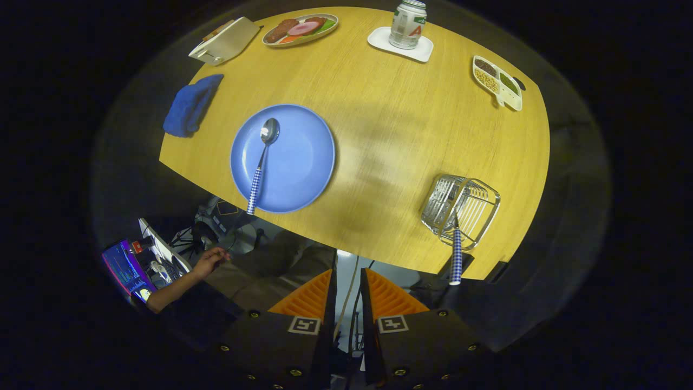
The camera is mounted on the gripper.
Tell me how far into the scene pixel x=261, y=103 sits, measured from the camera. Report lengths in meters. 0.275 m or so.
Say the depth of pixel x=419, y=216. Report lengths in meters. Estimated at 0.302 m.
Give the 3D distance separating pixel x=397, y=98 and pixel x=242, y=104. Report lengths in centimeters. Somewhere around 32.2 cm.
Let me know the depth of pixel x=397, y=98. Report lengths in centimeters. Around 25.5 cm.
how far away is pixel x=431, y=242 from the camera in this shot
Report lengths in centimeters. Somewhere near 31.2 cm.
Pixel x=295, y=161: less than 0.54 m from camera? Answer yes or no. yes
